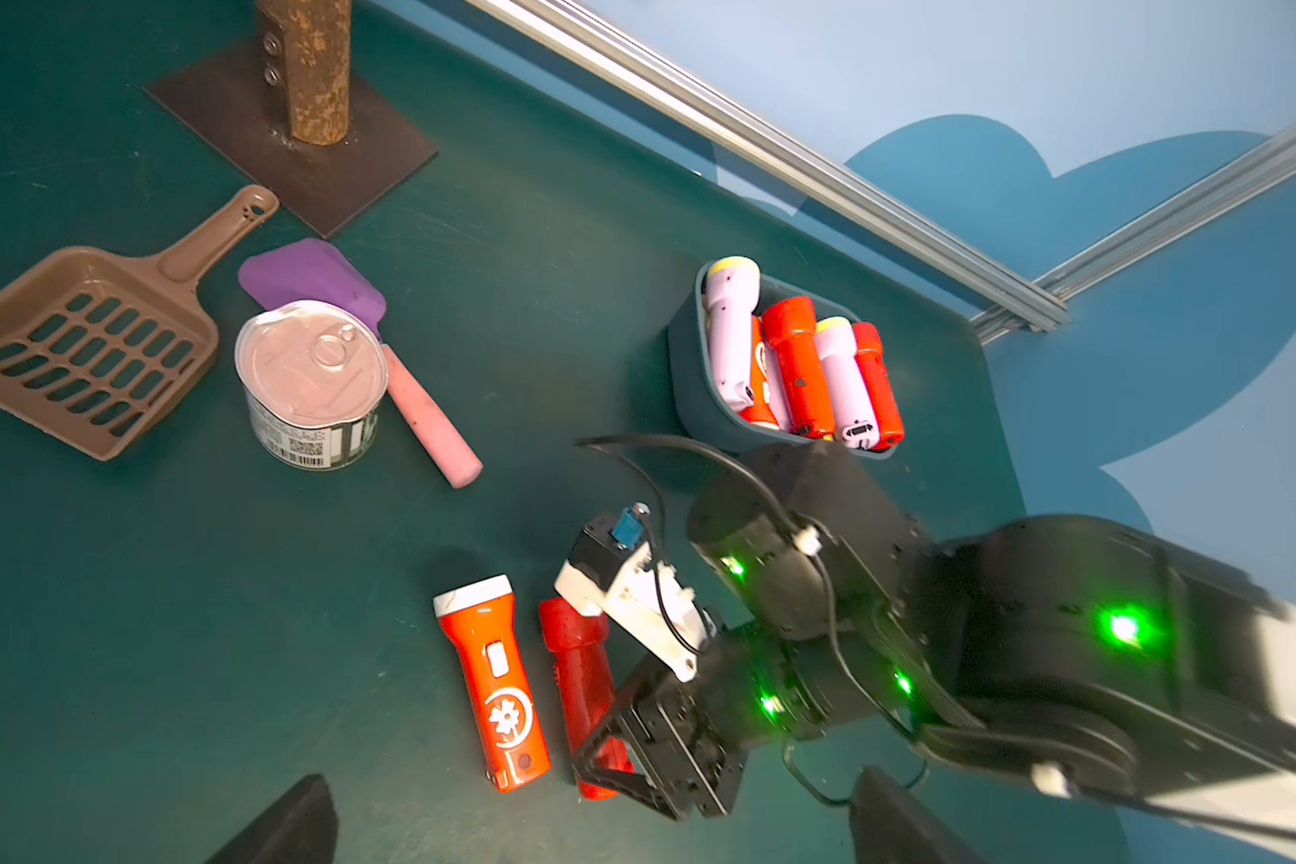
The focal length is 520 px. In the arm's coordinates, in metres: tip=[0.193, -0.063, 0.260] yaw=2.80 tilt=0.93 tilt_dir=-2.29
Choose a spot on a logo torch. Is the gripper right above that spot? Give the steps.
Logo torch: at (497, 681)
Going straight down, the gripper lands at: (403, 715)
Gap right in the image ~ 0.047 m
Gap up in the image ~ 0.018 m
Image right, in the arm's axes = (cos(yaw), sin(yaw)) = (cos(2.80), sin(2.80)) = (-0.942, 0.335)
Image up, in the arm's axes = (-sin(yaw), cos(yaw)) = (-0.335, -0.942)
Move = gap right * image right + gap up * image up = 0.047 * (-0.942, 0.335) + 0.018 * (-0.335, -0.942) = (-0.050, -0.001) m
New position = tip + move = (0.193, -0.063) + (-0.050, -0.001) = (0.143, -0.064) m
Length of the move = sqrt((-0.050)**2 + (-0.001)**2) = 0.050 m
Lined up (within 0.02 m)? 0.050 >= 0.02, so no
